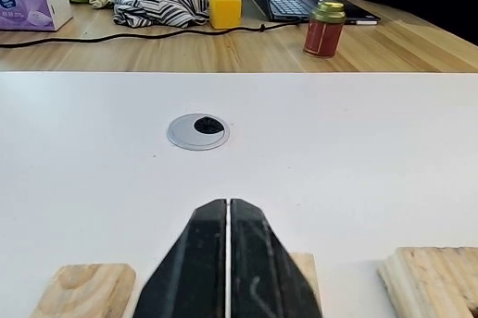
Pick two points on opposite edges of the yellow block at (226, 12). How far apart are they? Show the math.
Real span ≈ 5.8 cm
Edges: (209, 12), (240, 12)
Span in the image = 240 - 209 = 31 px
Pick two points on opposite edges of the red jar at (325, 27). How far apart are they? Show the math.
Real span ≈ 4.9 cm
Edges: (310, 23), (340, 32)
Span in the image = √((340 - 310)² + (32 - 23)²) = 31 px
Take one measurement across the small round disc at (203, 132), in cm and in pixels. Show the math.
Real span ≈ 6.0 cm
Edges: (168, 132), (229, 132)
Span in the image = 229 - 168 = 61 px
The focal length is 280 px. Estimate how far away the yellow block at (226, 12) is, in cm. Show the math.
Depth = focal length × real span / span in the image = 280 × 5.8 / 31 = 52.4 cm
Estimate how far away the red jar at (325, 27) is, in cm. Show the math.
Depth = focal length × real span / span in the image = 280 × 4.9 / 31 = 44.3 cm
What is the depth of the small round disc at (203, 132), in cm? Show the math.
Depth = focal length × real span / span in the image = 280 × 6.0 / 61 = 27.5 cm
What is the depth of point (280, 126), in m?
0.29
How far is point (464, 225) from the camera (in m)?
0.21
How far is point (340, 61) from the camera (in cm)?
45.2
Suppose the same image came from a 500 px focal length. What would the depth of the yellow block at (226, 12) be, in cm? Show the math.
Depth = focal length × real span / span in the image = 500 × 5.8 / 31 = 93.5 cm
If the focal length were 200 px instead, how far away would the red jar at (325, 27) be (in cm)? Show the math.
Depth = focal length × real span / span in the image = 200 × 4.9 / 31 = 31.6 cm
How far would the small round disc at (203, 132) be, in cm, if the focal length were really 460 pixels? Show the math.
Depth = focal length × real span / span in the image = 460 × 6.0 / 61 = 45.2 cm
